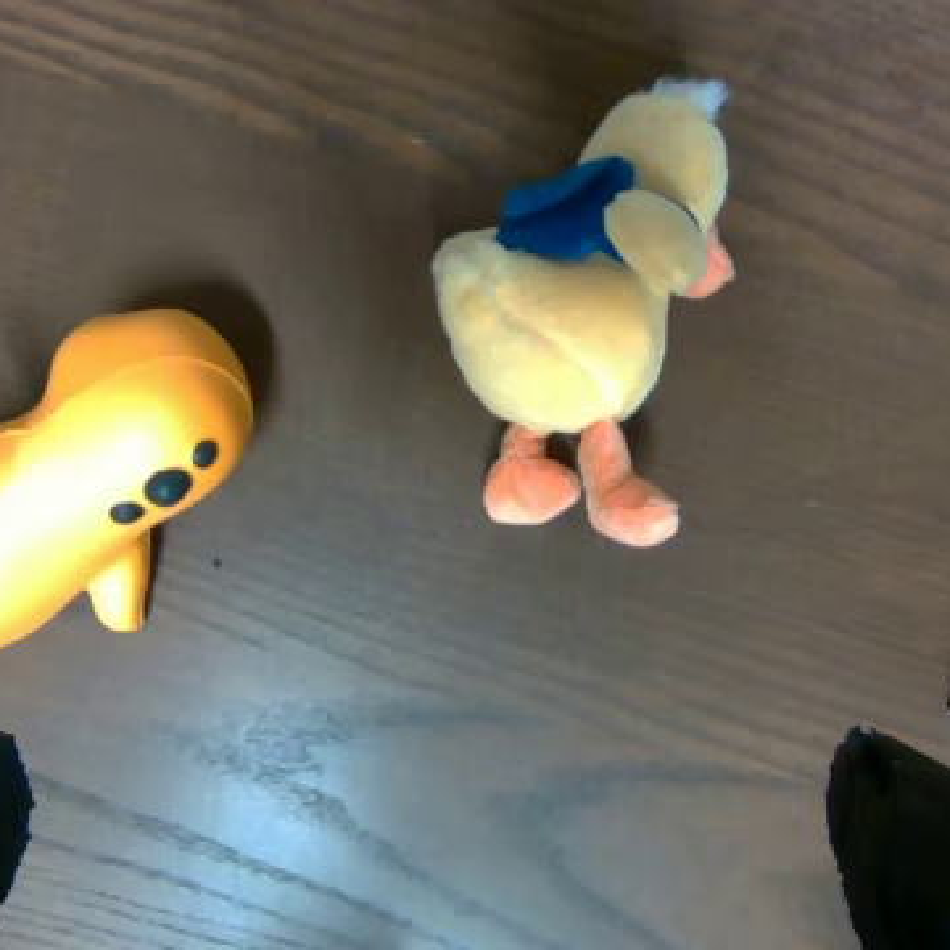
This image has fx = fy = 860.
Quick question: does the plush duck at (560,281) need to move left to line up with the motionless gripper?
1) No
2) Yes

2

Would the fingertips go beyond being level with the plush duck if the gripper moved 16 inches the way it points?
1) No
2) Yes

2

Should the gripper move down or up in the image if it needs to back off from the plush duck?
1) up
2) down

2

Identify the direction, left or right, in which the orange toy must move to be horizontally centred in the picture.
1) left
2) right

2

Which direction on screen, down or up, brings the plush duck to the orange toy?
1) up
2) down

2

